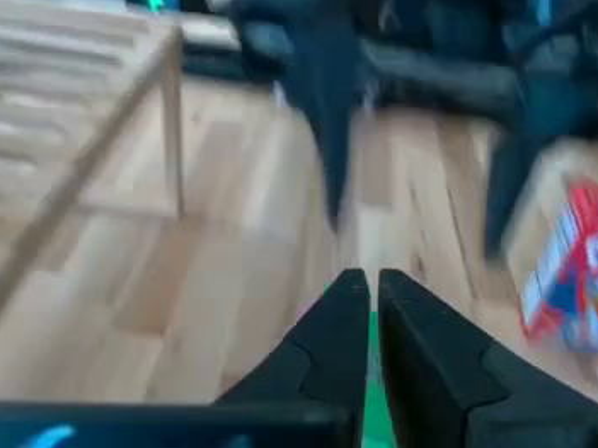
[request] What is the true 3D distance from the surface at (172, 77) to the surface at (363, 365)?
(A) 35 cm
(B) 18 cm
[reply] (A)
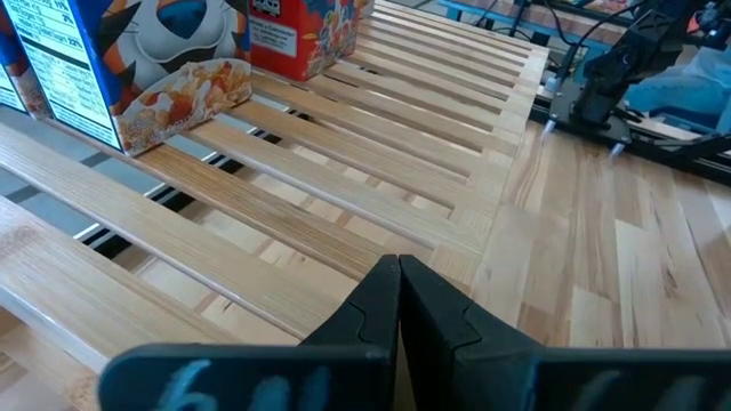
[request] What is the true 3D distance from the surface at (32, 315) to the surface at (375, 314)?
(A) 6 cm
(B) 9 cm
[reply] (B)
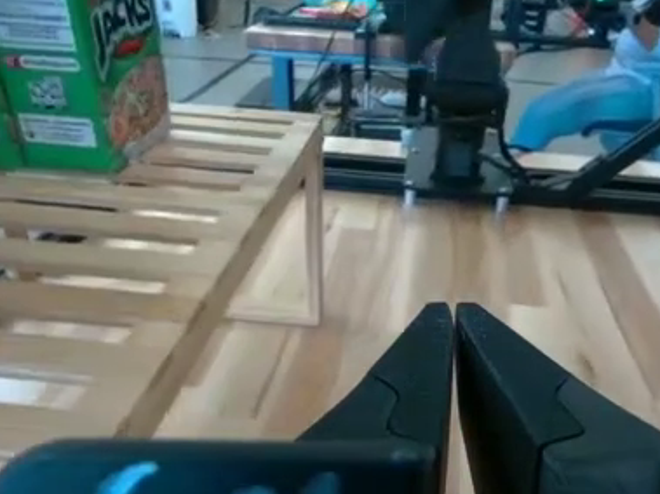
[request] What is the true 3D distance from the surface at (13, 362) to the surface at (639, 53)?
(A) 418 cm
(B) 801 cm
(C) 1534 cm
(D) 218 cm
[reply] (D)
